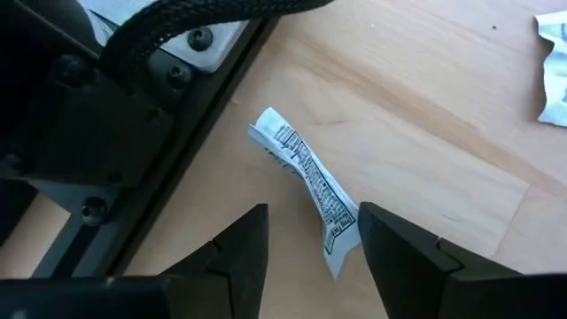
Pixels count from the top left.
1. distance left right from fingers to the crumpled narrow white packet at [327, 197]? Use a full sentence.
With respect to the gripper tips, the lateral displacement of the crumpled narrow white packet at [327, 197] is 6 mm to the right.
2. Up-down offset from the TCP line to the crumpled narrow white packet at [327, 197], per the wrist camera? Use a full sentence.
In tool coordinates, the vertical delta from the gripper's pointing axis to the crumpled narrow white packet at [327, 197] is 6 mm up.
